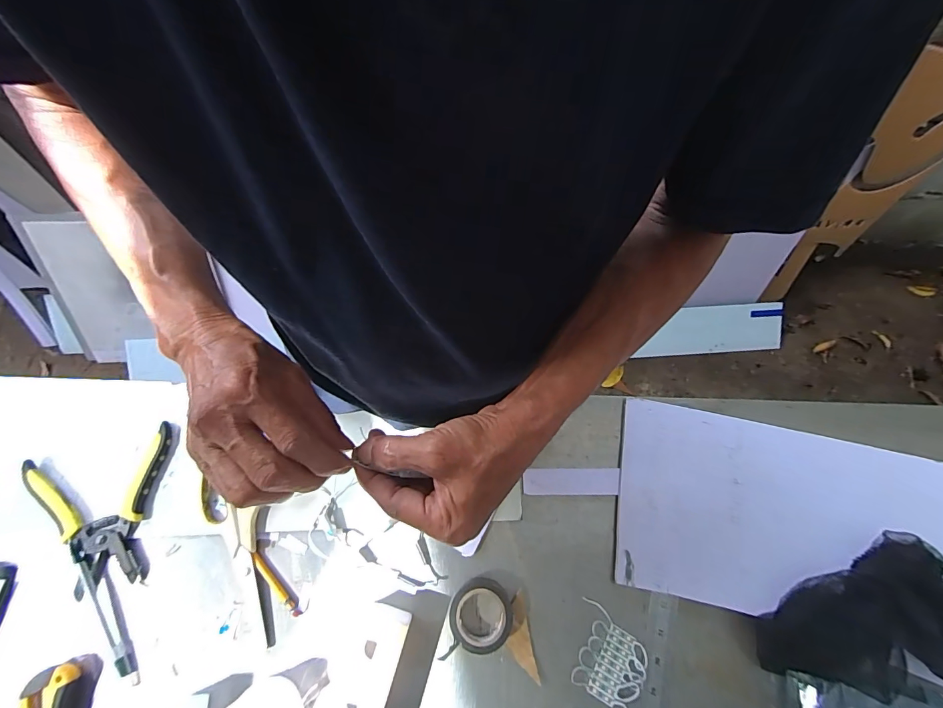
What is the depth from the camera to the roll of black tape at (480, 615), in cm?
39.5
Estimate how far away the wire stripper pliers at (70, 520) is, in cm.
42.2
